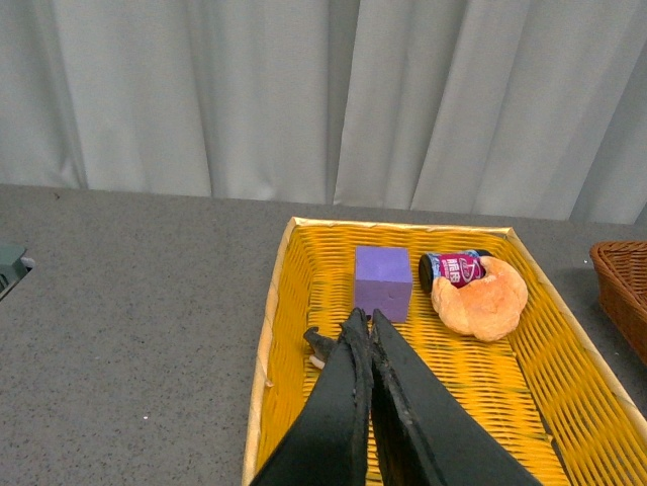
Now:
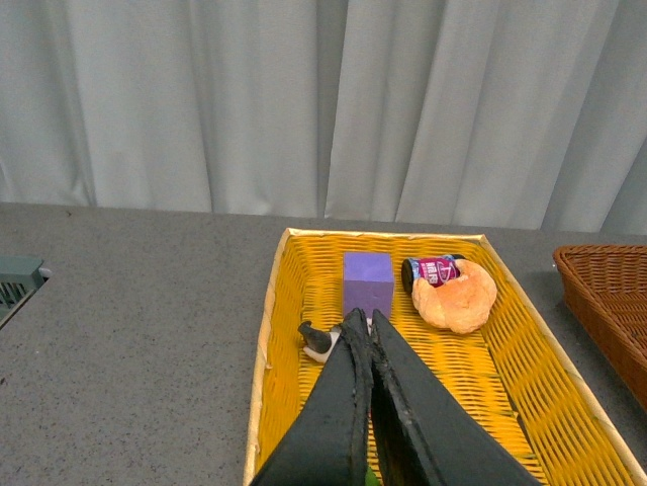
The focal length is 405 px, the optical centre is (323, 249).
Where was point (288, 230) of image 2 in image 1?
[294, 219]
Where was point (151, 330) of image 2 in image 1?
[140, 331]
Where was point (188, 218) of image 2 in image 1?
[186, 203]
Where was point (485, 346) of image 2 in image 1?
[513, 356]
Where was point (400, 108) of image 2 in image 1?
[421, 84]
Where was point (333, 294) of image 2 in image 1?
[342, 291]
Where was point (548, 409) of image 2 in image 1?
[589, 434]
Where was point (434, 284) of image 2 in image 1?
[456, 283]
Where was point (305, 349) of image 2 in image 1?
[312, 359]
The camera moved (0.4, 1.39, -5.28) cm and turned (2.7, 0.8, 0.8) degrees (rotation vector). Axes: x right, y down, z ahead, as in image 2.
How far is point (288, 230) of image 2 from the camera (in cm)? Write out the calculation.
In image 1: (294, 219)
Lens distortion: small
With the camera's turn undone = (294, 219) rotated by (-2.7, -0.8, -0.8) degrees = (288, 239)
Parallax in y = 239 - 230 = 9 px, too small to triangulate
Depth by eye: about 55.2 cm
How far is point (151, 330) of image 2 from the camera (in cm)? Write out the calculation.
In image 1: (140, 331)
Lens distortion: small
With the camera's turn undone = (140, 331) rotated by (-2.7, -0.8, -0.8) degrees = (132, 354)
Parallax in y = 354 - 330 = 24 px
Pixels from centre = 354 - 249 = 105 px
Depth = (focal length * move down - pixels from centre * move ahead) / parallax = (405 * 1.39 - 105 * (-5.28)) / 24 = (562.95 - (-554.4)) / 24 = 1117.35 / 24 = 46.6 cm
